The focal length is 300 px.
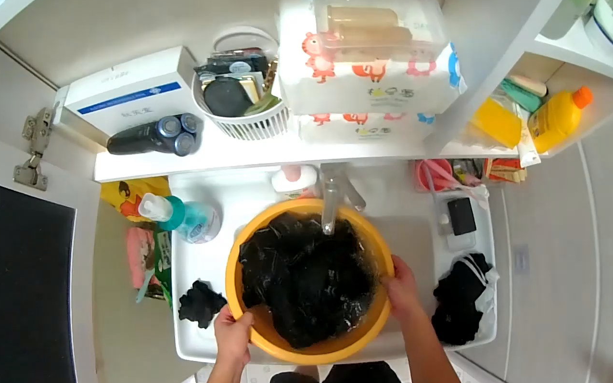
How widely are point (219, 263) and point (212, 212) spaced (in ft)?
0.442

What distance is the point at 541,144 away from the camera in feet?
1.052

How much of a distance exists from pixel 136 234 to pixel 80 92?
79.7 cm

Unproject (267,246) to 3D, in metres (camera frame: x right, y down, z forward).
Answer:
(-0.080, 0.114, 0.605)

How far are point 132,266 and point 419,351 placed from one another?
94.9 centimetres

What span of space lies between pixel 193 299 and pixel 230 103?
525mm

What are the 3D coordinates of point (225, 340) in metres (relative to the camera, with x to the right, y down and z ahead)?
(-0.145, 0.269, 0.476)

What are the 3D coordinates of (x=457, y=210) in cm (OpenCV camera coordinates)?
(36.0, 4.2, 64.4)

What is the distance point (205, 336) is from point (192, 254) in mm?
212

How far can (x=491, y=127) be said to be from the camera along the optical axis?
1.098 ft

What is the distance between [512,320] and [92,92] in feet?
3.014

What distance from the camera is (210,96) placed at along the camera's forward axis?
0.318m

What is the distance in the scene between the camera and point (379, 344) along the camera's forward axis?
66.0 centimetres

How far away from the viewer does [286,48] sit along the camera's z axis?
8.39 inches

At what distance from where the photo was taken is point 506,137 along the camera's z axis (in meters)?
0.327

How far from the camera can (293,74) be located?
21.5cm

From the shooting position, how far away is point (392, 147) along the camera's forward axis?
1.206ft

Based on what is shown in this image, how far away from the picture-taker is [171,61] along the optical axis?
282 mm
